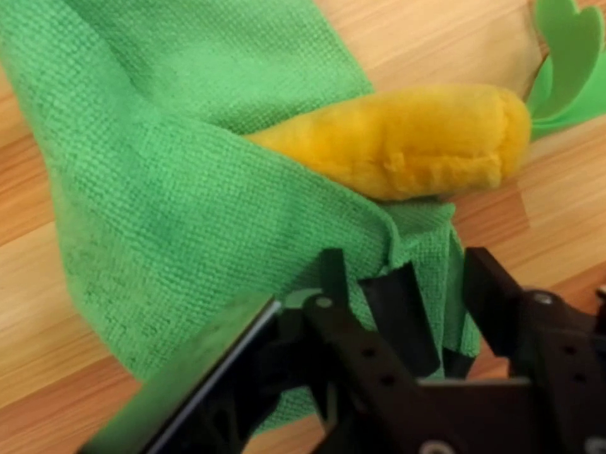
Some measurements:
- distance from camera to the orange-yellow plush carrot at <427, 141>: 0.146 m
- sensor-to-green towel at <181, 189> distance: 0.162 m
- camera depth of the black strip at <401, 319>: 0.176 m
- camera range to pixel <102, 33>: 0.161 m
- closer to camera (pixel <494, 127> vs pixel <421, 295>): pixel <494, 127>
- pixel <139, 177> range from camera: 0.157 m
- pixel <71, 174> observed depth: 0.150 m
- range delta pixel <159, 104> minus pixel <33, 76>: 0.022 m
